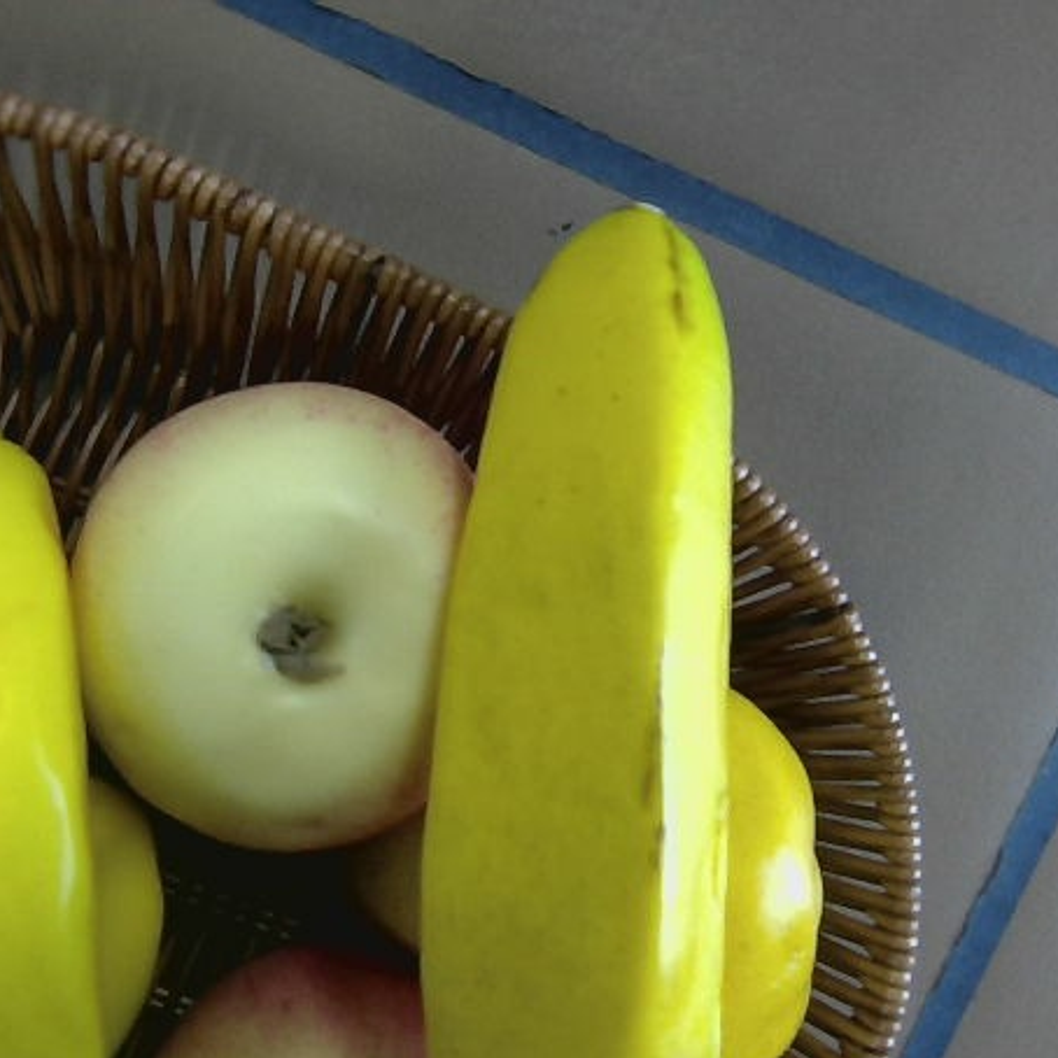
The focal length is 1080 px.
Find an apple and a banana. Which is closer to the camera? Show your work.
Apple: pixel (266, 548), depth ≈ 16.0 cm
Banana: pixel (572, 879), depth ≈ 13.6 cm
Compare the depths: 13.6 < 16.0
Closer: banana
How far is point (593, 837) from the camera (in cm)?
13.5
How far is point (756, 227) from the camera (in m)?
0.24
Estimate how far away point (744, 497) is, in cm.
19.6
